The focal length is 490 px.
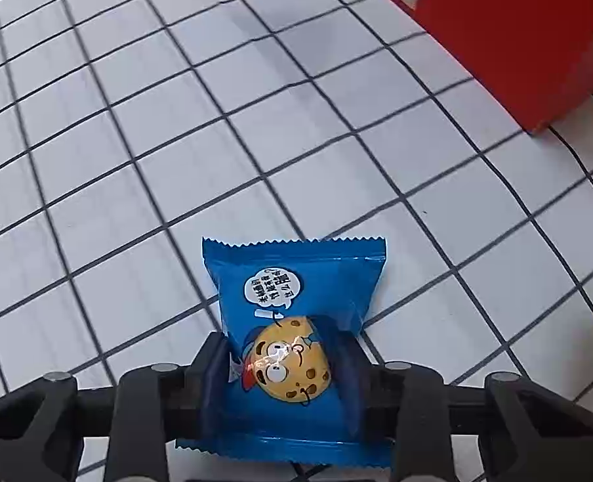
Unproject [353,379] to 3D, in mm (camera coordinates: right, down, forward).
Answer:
(14, 33, 114)

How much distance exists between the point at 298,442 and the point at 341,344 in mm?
30

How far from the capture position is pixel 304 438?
0.129 meters

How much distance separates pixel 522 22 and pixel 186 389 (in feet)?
0.657

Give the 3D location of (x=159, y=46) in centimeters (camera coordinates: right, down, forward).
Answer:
(-7.5, -10.6, 24.8)

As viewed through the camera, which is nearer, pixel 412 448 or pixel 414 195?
pixel 412 448

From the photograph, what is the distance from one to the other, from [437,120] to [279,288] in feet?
0.420

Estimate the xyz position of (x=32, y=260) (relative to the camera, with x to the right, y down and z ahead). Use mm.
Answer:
(-120, 9, 200)

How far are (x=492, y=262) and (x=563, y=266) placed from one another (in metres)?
0.037

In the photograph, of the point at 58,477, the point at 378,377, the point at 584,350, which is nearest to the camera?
the point at 58,477

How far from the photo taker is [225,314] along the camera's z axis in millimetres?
157

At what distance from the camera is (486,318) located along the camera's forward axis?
19.2 centimetres

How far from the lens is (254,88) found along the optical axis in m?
0.235

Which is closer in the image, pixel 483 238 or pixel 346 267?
pixel 346 267

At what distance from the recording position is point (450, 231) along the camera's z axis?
20.7 centimetres

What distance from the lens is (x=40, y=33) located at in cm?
25.6

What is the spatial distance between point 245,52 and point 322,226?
107 mm

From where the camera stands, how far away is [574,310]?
192mm

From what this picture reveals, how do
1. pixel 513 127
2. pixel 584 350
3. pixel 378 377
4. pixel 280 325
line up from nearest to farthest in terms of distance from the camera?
pixel 378 377 < pixel 280 325 < pixel 584 350 < pixel 513 127

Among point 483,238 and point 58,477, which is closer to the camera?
point 58,477

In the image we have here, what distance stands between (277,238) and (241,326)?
0.201ft

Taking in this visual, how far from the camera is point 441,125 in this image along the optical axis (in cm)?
22.8

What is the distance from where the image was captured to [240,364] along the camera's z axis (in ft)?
0.466
